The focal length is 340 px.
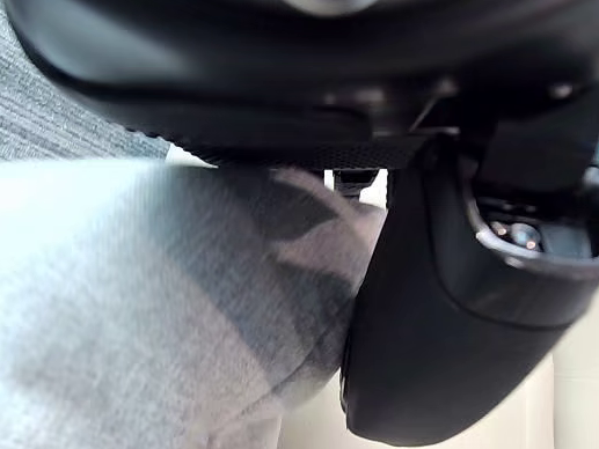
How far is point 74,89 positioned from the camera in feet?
0.20

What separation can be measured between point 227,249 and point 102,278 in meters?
0.03

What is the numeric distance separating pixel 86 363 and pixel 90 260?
0.80 inches

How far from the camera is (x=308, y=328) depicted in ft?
0.27

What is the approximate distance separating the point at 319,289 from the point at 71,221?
5.5 cm

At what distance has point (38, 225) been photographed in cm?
7.6

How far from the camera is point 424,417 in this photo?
0.07 metres

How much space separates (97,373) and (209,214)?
0.04 m

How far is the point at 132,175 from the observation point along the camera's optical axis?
0.08m

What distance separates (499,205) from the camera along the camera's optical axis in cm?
5.9

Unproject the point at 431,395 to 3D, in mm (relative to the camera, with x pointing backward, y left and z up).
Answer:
(-69, -28, -37)

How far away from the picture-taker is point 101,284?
0.07 metres

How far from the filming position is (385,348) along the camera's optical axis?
0.07 meters

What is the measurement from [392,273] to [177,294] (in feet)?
0.15

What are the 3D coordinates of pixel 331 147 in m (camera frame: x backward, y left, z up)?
(-0.072, -0.007, 0.016)

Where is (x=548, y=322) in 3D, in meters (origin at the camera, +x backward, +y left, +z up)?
(-0.055, -0.043, -0.017)

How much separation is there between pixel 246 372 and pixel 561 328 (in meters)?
0.07

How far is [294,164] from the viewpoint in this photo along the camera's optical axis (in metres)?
0.08

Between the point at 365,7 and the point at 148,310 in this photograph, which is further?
the point at 148,310

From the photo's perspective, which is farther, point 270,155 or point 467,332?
point 270,155
